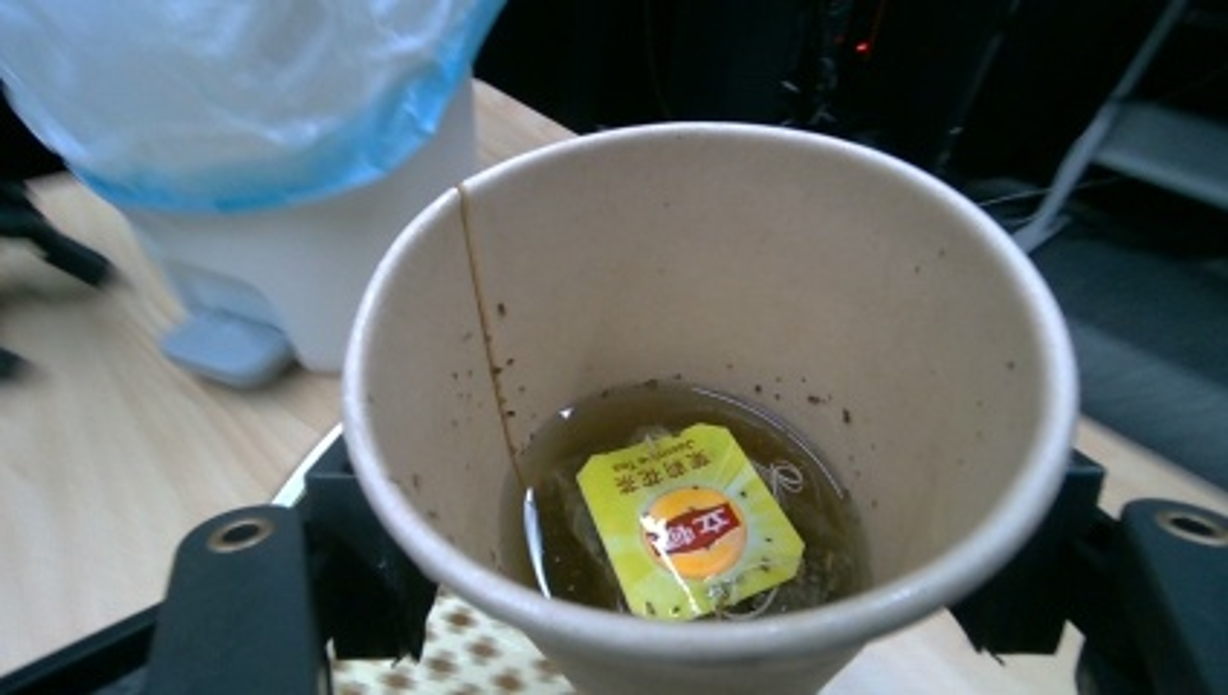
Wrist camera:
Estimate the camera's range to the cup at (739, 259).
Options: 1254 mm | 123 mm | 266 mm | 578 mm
123 mm
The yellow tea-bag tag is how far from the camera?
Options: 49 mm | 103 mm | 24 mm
103 mm
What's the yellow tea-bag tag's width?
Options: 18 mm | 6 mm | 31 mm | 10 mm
31 mm
